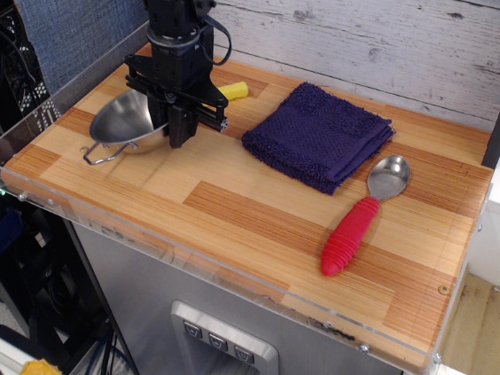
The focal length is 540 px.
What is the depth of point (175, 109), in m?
0.444
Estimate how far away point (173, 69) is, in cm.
42.3
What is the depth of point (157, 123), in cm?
47.0
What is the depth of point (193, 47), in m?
0.427
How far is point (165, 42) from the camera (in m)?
0.402
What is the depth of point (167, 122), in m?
0.482
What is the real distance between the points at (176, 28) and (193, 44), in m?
0.027
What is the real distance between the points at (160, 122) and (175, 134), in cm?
2.1
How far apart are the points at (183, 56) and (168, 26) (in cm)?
2.8
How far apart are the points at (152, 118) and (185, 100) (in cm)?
4.2
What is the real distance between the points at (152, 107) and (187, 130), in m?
0.037
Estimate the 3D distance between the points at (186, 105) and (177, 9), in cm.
8.3
